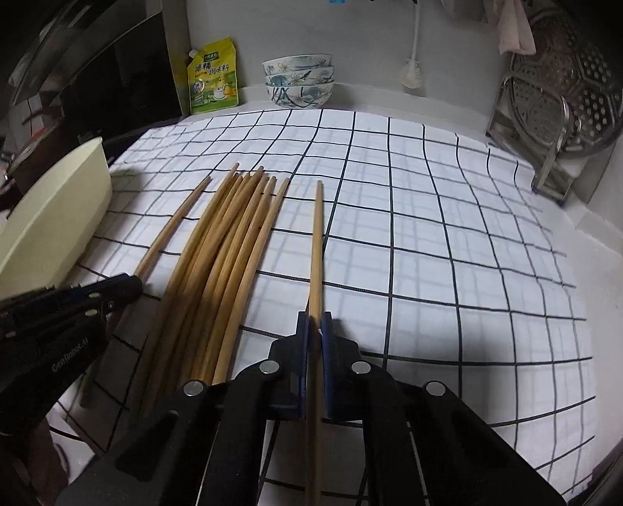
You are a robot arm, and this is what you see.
What distance is pixel x=154, y=220 from the camera at?
approximately 18.9 cm
What distance is pixel x=311, y=451 from the camera at?
approximately 8.6 cm
What distance is pixel x=409, y=81 from the camera at?
approximately 32.4 cm
What distance is pixel x=298, y=92 from the camera at?
approximately 29.3 cm
What distance is pixel x=276, y=195 from the camera at?
approximately 19.9 cm
